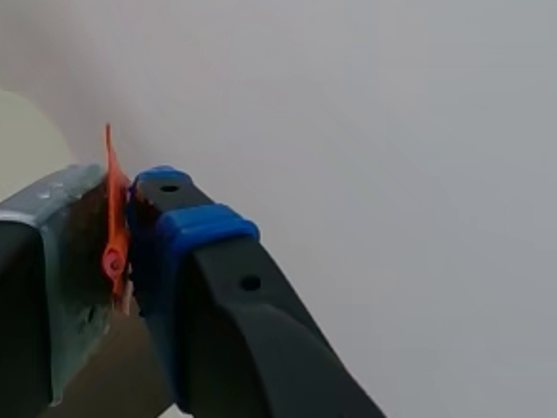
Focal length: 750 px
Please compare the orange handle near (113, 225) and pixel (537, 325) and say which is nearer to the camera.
orange handle near (113, 225)
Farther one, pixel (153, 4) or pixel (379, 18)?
pixel (153, 4)
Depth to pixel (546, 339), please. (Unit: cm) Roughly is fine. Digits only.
61
